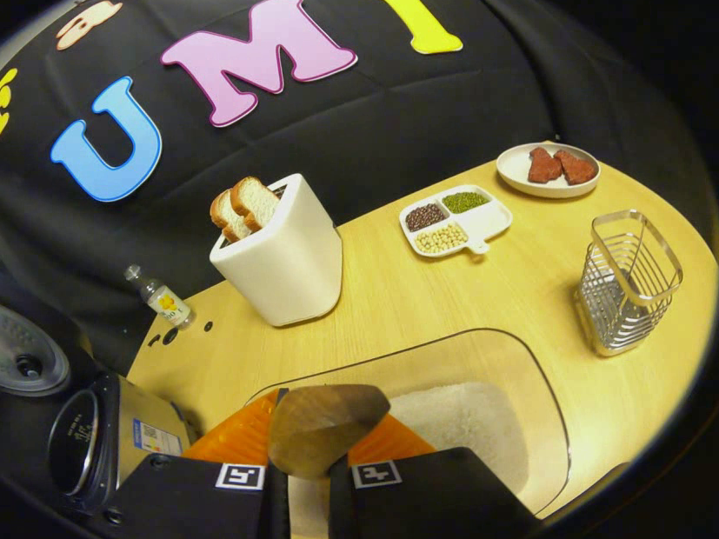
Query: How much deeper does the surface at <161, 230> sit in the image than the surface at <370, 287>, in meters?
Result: ~0.120 m.
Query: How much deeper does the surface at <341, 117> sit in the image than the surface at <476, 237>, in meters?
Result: ~0.149 m.
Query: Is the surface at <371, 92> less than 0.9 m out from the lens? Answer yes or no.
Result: Yes.
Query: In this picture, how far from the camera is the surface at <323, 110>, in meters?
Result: ~0.487 m.
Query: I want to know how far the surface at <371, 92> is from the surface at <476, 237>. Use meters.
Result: ~0.416 m.
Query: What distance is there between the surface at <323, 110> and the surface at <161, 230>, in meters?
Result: ~0.476 m.
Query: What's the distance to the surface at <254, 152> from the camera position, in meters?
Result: ~0.496 m.
